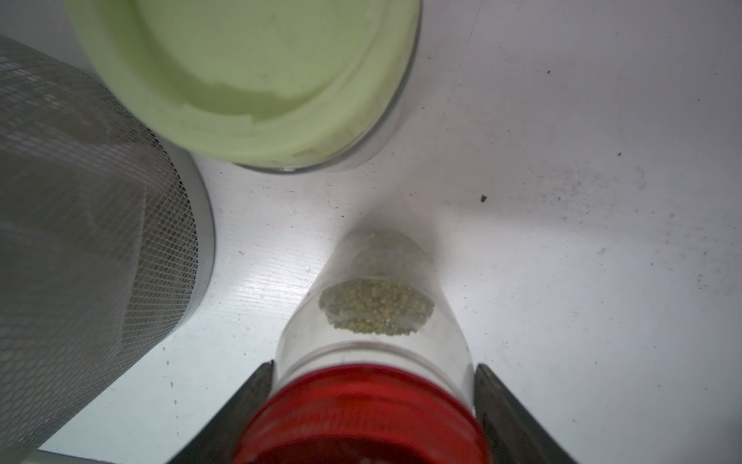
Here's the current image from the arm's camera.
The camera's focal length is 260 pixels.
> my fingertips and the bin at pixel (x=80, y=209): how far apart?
13.5 centimetres
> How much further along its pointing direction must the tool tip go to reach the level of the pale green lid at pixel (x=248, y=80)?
1.0 centimetres
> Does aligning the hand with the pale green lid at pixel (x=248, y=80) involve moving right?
no
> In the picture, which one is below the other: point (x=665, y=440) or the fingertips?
point (x=665, y=440)
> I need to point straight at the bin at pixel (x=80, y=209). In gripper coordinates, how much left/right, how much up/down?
12.1 centimetres to the left / 4.8 centimetres up
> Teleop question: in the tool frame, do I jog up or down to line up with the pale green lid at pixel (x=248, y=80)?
up
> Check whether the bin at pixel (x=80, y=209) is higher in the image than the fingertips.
yes
